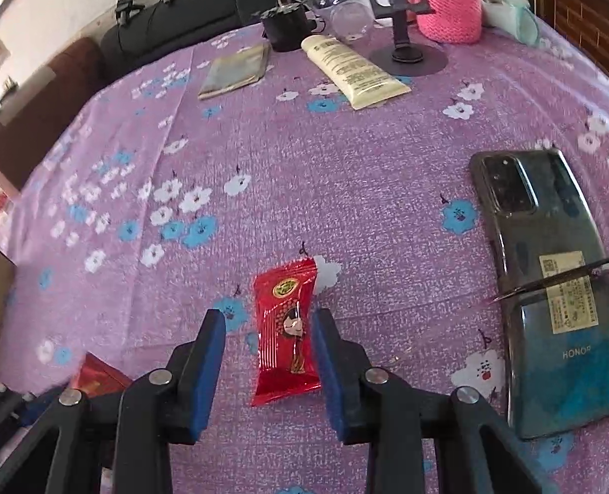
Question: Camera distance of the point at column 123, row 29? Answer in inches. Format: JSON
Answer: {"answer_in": 40.7}

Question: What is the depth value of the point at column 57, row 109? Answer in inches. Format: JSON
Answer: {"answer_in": 40.5}

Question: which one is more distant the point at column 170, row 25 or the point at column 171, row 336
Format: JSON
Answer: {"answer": "point at column 170, row 25"}

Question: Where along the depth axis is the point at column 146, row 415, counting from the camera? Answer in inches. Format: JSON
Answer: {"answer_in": 2.3}

